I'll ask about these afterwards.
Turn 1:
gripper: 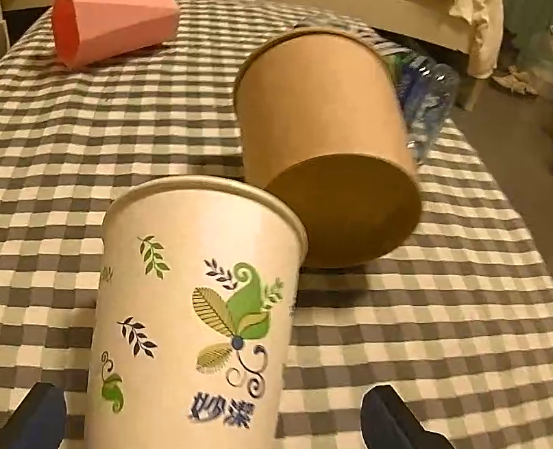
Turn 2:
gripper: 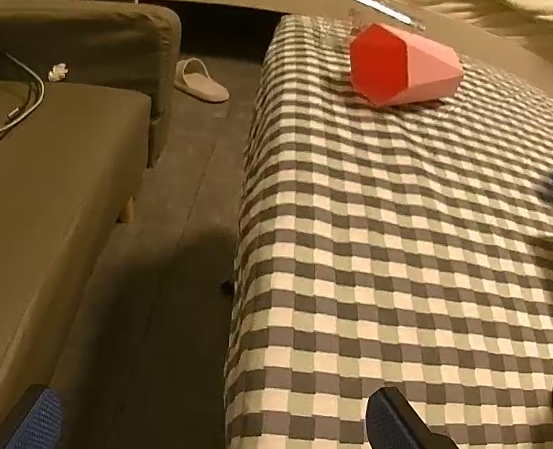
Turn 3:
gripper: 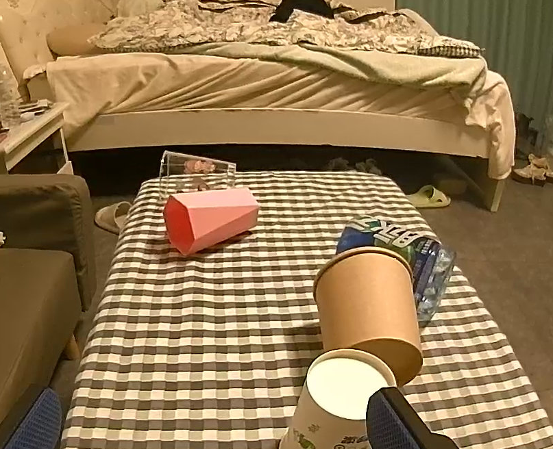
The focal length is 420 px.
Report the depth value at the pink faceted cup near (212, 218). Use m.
Approx. 0.442 metres
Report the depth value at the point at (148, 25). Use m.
Approx. 1.552 metres
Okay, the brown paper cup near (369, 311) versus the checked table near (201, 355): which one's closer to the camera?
The brown paper cup
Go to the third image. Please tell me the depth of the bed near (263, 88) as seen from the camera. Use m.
Approx. 1.468 metres
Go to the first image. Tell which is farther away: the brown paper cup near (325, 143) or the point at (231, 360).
The brown paper cup near (325, 143)
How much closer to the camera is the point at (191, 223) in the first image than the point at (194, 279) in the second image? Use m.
0.664 metres
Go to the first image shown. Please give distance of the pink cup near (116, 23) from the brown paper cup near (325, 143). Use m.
Approx. 0.227 metres
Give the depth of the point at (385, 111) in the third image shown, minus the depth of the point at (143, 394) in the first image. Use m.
1.437 metres
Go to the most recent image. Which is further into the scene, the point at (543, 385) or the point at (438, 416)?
The point at (543, 385)
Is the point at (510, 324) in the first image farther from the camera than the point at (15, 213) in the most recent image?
No
